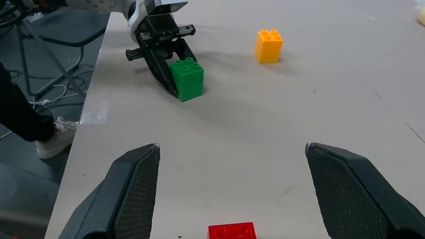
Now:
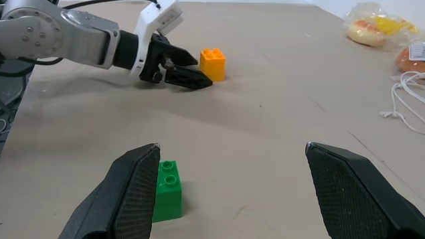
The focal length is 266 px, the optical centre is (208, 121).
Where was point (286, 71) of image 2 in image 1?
[343, 57]
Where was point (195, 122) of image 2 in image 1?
[248, 103]
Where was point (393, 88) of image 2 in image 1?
out of view
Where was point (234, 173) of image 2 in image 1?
[284, 156]
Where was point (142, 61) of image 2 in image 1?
moved
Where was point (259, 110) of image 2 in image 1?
[312, 96]
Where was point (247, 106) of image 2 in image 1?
[300, 91]
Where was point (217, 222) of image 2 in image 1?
[265, 199]
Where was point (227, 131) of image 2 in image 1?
[278, 114]
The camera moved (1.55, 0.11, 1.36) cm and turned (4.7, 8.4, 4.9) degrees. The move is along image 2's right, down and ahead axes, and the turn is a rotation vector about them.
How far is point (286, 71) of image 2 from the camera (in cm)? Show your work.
In image 1: (343, 57)
Lens distortion: small
Corrected for the turn = (343, 57) rotated by (-4.7, -8.4, -4.9) degrees = (291, 74)
Shift in x = 291 - 286 = 5 px, too small to triangulate
Depth ~ 46.6 cm
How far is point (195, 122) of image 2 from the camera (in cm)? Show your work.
In image 1: (248, 103)
Lens distortion: small
Corrected for the turn = (248, 103) rotated by (-4.7, -8.4, -4.9) degrees = (208, 123)
Shift in x = 208 - 195 = 13 px
Pixels from centre = 208 - 208 = 0 px
Depth = (focal length * move right - pixels from centre * move ahead) / shift = (266 * 1.55 - 0 * 1.36) / 13 = (412.3 - 0) / 13 = 412.3 / 13 = 31.7 cm
